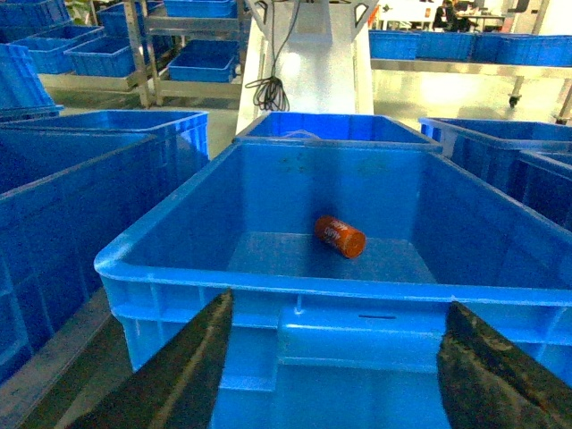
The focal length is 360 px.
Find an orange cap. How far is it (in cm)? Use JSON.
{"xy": [346, 239], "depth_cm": 53.6}
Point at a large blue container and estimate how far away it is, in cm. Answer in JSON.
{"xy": [326, 322], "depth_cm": 18.6}
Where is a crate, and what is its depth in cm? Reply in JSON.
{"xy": [485, 147], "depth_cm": 64.4}
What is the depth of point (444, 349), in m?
0.10
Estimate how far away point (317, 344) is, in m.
0.19
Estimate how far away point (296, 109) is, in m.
1.25
